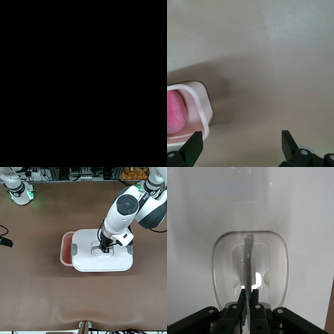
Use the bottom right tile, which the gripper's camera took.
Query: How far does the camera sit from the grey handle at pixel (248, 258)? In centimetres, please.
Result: Somewhere near 19.3 centimetres.
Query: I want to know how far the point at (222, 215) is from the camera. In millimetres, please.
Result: 205 millimetres, roughly.
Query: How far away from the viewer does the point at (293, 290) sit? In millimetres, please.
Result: 244 millimetres, roughly.
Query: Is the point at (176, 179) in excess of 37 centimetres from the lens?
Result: no
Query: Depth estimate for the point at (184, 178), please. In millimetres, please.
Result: 187 millimetres, roughly.
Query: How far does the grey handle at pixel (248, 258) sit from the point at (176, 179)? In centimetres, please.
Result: Somewhere around 14.4 centimetres.
